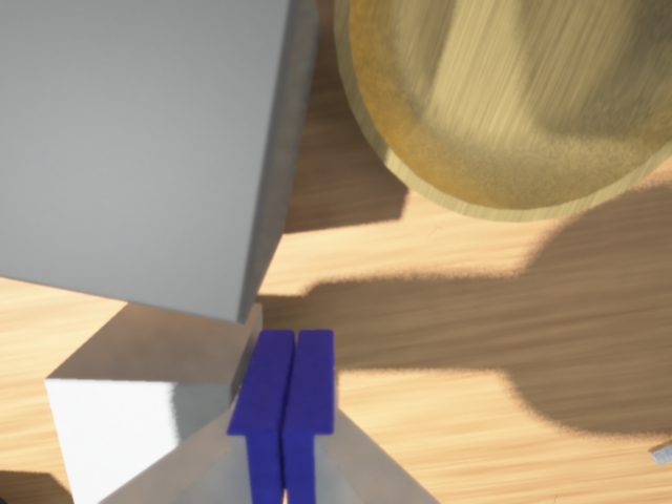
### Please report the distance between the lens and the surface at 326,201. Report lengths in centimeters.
10.7 centimeters

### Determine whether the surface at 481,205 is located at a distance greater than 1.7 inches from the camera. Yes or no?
Yes

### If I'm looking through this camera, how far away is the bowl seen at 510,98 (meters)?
0.095 meters

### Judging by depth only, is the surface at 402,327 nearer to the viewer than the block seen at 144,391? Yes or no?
No

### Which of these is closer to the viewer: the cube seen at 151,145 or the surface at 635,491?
The cube seen at 151,145

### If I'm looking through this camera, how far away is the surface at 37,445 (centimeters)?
13.5 centimeters

